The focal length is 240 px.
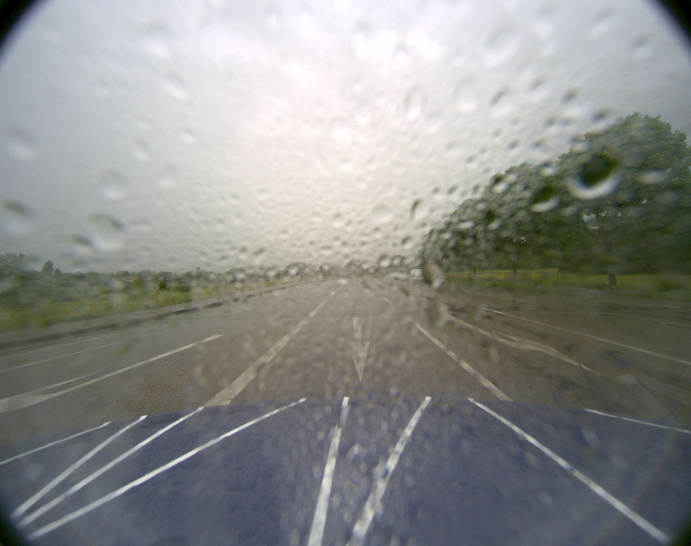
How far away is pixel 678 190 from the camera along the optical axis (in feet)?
42.6

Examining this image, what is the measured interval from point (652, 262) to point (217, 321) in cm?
6127

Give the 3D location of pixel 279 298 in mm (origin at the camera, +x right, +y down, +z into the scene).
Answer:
(-4991, 1651, 17893)

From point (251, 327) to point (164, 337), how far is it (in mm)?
2484

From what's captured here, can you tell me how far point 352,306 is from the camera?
11.8 m

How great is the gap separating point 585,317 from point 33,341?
17.2 m

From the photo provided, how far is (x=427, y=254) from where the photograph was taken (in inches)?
2117

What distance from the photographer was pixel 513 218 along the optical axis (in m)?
25.0

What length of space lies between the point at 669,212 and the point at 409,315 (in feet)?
56.9

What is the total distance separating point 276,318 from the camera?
30.7 ft

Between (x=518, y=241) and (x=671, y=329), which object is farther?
(x=518, y=241)

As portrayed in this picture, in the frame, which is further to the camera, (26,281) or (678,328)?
(26,281)

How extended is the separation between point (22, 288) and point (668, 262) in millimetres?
86298

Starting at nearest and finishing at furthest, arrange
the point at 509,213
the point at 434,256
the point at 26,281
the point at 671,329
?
the point at 671,329, the point at 509,213, the point at 26,281, the point at 434,256

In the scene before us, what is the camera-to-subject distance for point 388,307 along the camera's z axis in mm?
11234

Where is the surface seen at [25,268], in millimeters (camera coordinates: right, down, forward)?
(-37534, -808, 28337)

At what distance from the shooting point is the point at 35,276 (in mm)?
30760

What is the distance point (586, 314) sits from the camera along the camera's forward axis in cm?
846

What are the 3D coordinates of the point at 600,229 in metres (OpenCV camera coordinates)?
(18.29, -3.29, 17.51)

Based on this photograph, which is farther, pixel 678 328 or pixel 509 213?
pixel 509 213

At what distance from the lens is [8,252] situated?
93.0 feet

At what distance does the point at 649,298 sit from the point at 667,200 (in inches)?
284

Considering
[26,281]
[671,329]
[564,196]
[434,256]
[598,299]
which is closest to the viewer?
[671,329]
